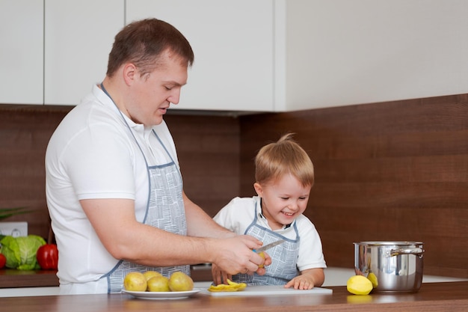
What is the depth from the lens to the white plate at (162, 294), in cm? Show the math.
Edge pixels: (124, 293), (199, 292)
True span parallel to the image plane ≈ 19.1 cm
Span in the image = √((199 − 124)² + (293 − 292)²) = 75 px
Focal length ≈ 1080 px
Distance from the camera = focal length × true span / span in the image = 1080 × 19.1 / 75 = 275.0 cm
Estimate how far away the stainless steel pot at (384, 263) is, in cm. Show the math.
Edge pixels: (354, 266), (423, 266)
True span parallel to the image plane ≈ 19.1 cm
Span in the image = 423 − 354 = 69 px
Distance from the camera = focal length × true span / span in the image = 1080 × 19.1 / 69 = 299.0 cm
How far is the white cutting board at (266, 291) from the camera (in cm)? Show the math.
Edge pixels: (200, 292), (331, 289)
True span parallel to the image plane ≈ 35.8 cm
Span in the image = √((331 − 200)² + (292 − 289)²) = 131 px
Distance from the camera = focal length × true span / span in the image = 1080 × 35.8 / 131 = 295.1 cm
